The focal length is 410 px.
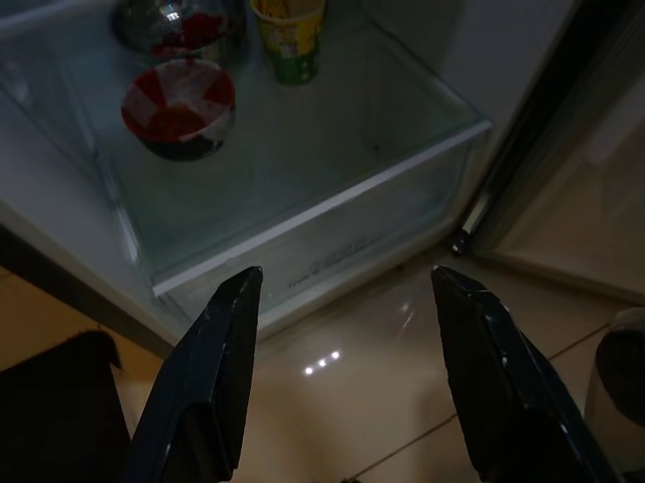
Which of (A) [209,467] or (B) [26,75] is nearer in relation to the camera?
(A) [209,467]

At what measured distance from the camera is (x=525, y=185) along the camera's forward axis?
1.764 ft

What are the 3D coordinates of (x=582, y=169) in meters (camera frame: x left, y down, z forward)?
(-0.293, -0.079, 0.468)

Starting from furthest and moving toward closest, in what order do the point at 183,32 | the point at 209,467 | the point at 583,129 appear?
the point at 183,32, the point at 583,129, the point at 209,467

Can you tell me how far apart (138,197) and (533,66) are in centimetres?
46.3

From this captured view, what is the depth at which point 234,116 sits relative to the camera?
0.453 metres

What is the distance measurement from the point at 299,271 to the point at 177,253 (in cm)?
17.6

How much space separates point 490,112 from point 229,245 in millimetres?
355

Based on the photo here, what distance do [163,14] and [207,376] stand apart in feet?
1.911

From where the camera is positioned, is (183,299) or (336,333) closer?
(183,299)

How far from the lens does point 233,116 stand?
44.8cm

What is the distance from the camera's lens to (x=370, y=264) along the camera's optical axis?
0.659m

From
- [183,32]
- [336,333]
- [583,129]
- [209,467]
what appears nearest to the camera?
[209,467]

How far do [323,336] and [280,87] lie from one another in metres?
0.407

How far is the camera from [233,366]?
7.8 centimetres

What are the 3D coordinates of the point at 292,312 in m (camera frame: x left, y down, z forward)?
(0.055, 0.115, 0.630)

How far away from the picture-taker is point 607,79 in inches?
14.91

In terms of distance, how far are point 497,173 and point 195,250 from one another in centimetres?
42.1

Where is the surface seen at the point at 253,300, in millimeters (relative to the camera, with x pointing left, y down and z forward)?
(19, 16, 103)

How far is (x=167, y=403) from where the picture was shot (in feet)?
0.214

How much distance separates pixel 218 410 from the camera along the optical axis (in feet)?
0.226

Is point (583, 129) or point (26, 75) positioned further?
point (583, 129)

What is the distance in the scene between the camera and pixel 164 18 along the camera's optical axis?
1.716 ft
